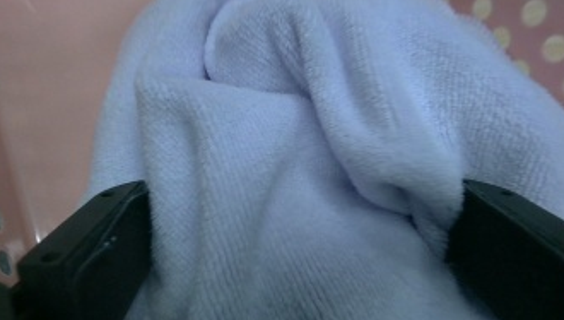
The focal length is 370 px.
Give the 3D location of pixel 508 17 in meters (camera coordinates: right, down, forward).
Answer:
(0.088, -0.055, 0.150)

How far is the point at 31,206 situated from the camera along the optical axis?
0.136 meters

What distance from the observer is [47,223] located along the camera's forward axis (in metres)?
0.135

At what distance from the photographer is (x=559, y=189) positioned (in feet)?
0.271

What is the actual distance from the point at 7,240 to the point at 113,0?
0.364 ft

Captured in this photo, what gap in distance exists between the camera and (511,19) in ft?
0.488

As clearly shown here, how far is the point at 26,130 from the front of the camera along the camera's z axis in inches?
5.64

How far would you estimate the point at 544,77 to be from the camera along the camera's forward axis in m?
0.140

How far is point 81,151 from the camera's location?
0.475ft

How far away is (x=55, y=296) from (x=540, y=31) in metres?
0.169

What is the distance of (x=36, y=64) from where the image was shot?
0.152 m

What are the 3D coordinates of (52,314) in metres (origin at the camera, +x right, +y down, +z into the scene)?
(-0.039, 0.026, 0.059)

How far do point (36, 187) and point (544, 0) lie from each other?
20.0 cm

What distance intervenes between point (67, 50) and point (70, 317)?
0.439 feet

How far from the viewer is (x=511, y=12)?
0.487 ft

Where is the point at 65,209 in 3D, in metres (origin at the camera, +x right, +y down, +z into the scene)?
(-0.084, 0.019, 0.138)
